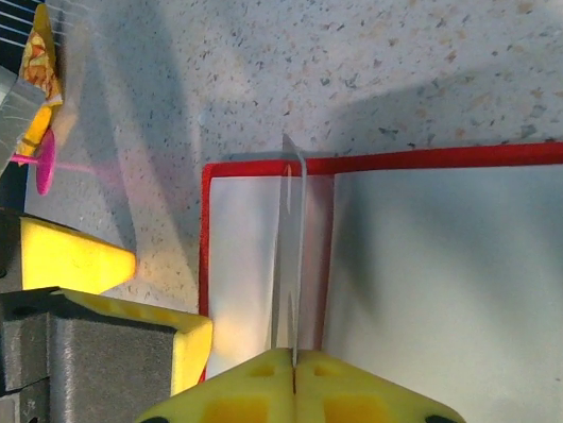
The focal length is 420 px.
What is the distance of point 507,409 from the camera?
8.5cm

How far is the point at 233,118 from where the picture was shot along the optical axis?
0.181m

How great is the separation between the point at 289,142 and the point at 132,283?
0.151 meters

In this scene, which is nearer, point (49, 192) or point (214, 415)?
point (214, 415)

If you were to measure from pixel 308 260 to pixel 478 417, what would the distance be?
0.210 feet

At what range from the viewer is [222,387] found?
0.073m

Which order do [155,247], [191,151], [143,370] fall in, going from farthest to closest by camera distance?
[155,247], [191,151], [143,370]

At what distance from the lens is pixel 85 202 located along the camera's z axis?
338 mm

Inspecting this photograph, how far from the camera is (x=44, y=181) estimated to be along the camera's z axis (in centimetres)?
45.6

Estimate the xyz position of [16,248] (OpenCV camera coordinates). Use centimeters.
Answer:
(-13.0, 1.8, 20.4)

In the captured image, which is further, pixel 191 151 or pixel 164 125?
pixel 164 125

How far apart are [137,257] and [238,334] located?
0.373 feet

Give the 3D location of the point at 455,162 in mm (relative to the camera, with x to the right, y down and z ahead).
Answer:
(42, -12, 99)

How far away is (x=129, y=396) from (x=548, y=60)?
5.54 inches

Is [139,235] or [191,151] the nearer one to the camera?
[191,151]

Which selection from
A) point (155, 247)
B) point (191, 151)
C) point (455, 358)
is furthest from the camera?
point (155, 247)

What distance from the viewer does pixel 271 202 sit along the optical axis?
0.150 m

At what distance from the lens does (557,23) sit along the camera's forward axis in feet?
0.287

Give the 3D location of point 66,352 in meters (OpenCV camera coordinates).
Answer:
(-0.057, 0.038, 0.111)

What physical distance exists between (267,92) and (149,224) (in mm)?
114

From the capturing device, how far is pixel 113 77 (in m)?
0.316

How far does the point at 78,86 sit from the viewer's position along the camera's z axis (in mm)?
395

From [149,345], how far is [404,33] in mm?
119
